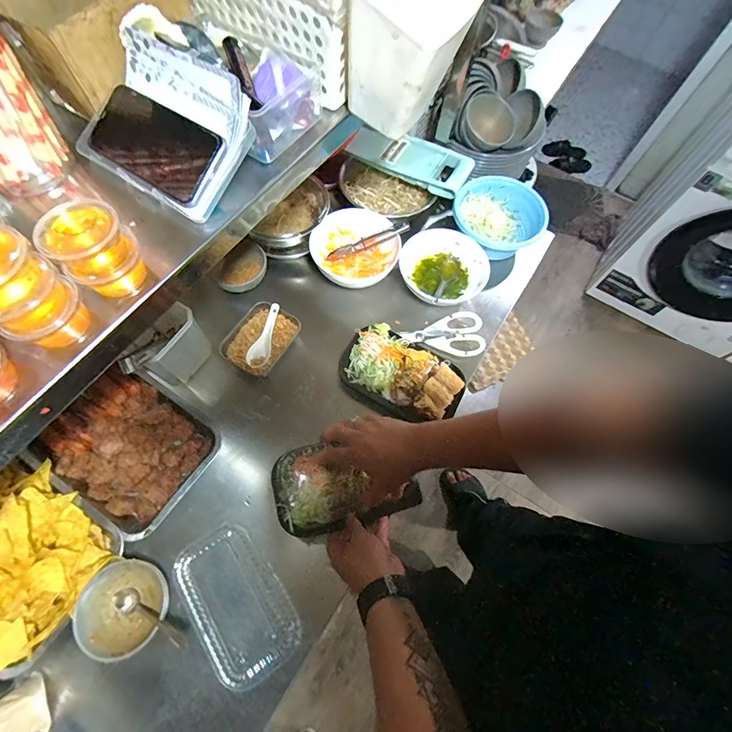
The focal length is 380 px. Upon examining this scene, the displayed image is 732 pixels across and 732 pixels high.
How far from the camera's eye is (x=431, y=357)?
2.311 ft

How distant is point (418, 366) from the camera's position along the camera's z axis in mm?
673

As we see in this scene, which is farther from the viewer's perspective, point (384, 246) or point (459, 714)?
point (384, 246)

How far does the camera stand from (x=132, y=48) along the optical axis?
37.0 centimetres

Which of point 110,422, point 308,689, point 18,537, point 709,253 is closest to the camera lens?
point 18,537

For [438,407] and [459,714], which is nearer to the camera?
[459,714]

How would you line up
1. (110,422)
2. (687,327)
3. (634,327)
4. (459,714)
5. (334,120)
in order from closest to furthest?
(459,714), (334,120), (110,422), (687,327), (634,327)

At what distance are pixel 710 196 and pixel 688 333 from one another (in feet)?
2.119

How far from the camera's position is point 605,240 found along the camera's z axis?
1858 mm

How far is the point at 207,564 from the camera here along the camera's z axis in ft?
1.914

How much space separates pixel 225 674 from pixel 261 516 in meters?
0.203

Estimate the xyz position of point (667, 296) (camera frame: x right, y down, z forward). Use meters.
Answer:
(1.228, -0.282, 1.557)

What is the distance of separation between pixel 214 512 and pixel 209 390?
0.732 feet

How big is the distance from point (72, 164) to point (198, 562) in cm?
54.2

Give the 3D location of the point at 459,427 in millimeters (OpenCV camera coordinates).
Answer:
(122, 80, 500)

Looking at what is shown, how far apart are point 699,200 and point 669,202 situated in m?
0.373

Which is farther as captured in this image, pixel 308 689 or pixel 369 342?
pixel 308 689

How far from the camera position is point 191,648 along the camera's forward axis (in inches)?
20.94

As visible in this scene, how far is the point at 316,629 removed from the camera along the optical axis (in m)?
0.566

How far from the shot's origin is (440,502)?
4.640 ft

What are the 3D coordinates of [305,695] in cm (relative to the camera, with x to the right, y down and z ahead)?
(-18.3, 100.0, 116.0)

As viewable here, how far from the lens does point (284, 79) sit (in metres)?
0.398

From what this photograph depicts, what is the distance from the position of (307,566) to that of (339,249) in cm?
57.6
